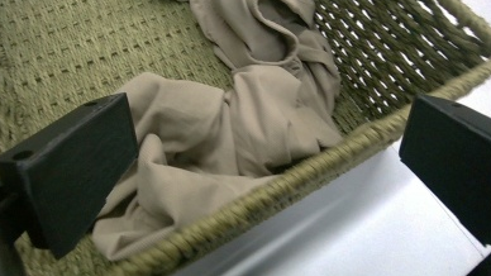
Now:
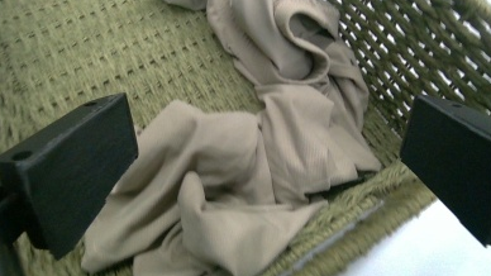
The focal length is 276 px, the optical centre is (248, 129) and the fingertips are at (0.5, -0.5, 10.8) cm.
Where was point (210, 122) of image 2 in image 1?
[172, 87]
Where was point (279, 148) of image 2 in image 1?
[243, 121]
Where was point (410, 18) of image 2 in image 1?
[373, 1]
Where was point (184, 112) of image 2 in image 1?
[150, 78]
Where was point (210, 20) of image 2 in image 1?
[192, 8]
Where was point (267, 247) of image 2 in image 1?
[216, 203]
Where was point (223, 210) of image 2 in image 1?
[177, 167]
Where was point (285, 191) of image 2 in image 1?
[247, 163]
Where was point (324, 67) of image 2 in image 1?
[294, 49]
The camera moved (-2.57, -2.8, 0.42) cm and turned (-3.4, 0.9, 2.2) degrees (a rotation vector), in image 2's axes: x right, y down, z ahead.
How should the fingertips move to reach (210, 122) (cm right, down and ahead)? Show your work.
Same point in image 1: (172, 87)
Lens distortion: small
Without the rotation = (172, 87) rotated by (3.4, -0.9, -2.2) degrees = (165, 73)
Shift in y = 73 - 122 = -49 px
Pixels from centre = 73 - 129 = -56 px
Depth = (focal length * move down - pixels from centre * move ahead) / shift = (276 * (-2.8) - (-56) * 0.42) / (-49) = (-772.8 - (-23.52)) / (-49) = -749.28 / (-49) = 15.3 cm
Right of the camera = (x - centre x) * depth / focal length = (210 - 248) * 15.3 / 276 = -2.1 cm
Down from the camera = (y - centre y) * depth / focal length = (122 - 129) * 15.3 / 276 = -0.4 cm
Offset = (right, down, depth) - fingertips = (-2.1, -0.4, 15.3) - (0.5, -0.5, 10.8) = (-2.6, 0.1, 4.5) cm
Between the fingers? no
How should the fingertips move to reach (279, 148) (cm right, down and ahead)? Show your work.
Same point in image 1: (243, 121)
Lens distortion: small
Without the rotation = (243, 121) rotated by (3.4, -0.9, -2.2) degrees = (238, 105)
Shift in y = 105 - 148 = -43 px
Pixels from centre = 105 - 129 = -24 px
Depth = (focal length * move down - pixels from centre * move ahead) / shift = (276 * (-2.8) - (-24) * 0.42) / (-43) = (-772.8 - (-10.08)) / (-43) = -762.72 / (-43) = 17.7 cm
Right of the camera = (x - centre x) * depth / focal length = (279 - 248) * 17.7 / 276 = 2.0 cm
Down from the camera = (y - centre y) * depth / focal length = (148 - 129) * 17.7 / 276 = 1.2 cm
Offset = (right, down, depth) - fingertips = (2.0, 1.2, 17.7) - (0.5, -0.5, 10.8) = (1.5, 1.7, 6.9) cm
Between the fingers? no
